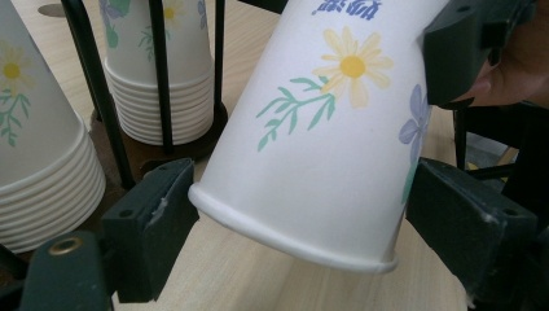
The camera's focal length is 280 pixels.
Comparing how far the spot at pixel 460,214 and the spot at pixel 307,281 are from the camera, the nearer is the spot at pixel 460,214.
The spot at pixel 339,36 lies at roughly 7.1 centimeters from the camera.
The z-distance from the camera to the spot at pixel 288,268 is 17.2 centimeters.
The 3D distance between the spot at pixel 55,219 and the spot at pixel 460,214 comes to 17.5 centimeters.
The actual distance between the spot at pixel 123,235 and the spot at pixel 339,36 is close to 7.1 centimeters.
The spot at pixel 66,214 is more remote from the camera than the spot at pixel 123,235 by 8.2 centimeters.
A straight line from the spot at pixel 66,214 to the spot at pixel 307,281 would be 13.8 centimeters long.
